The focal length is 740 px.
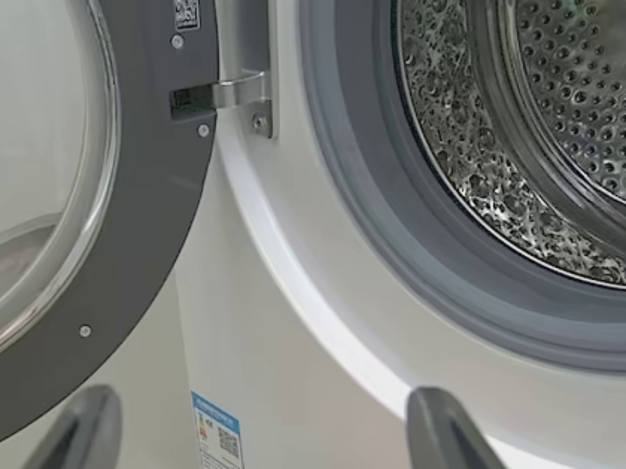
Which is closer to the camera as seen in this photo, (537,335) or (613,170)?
(537,335)

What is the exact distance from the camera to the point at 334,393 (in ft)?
1.653

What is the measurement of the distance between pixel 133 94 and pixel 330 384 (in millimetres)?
231

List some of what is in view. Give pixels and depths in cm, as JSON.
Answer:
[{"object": "blue label", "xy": [219, 445], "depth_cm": 63.1}, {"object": "metal hinge", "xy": [251, 14], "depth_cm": 45.9}]

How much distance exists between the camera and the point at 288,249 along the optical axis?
0.514 metres

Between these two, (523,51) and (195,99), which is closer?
(195,99)

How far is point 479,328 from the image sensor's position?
42.9cm

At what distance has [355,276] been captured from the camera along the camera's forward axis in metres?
0.485

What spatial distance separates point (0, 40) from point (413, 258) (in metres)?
0.254

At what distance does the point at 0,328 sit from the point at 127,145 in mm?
126

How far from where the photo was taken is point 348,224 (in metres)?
0.475

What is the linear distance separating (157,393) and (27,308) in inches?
19.14

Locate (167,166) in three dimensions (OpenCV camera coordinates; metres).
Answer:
(-0.088, -0.041, 0.444)

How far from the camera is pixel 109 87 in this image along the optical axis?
39.9 cm

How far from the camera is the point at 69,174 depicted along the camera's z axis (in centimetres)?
39.9

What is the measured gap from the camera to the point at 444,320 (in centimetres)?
44.9

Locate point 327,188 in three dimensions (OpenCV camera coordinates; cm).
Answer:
(0.7, -2.8, 47.7)

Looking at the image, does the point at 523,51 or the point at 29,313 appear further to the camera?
the point at 523,51
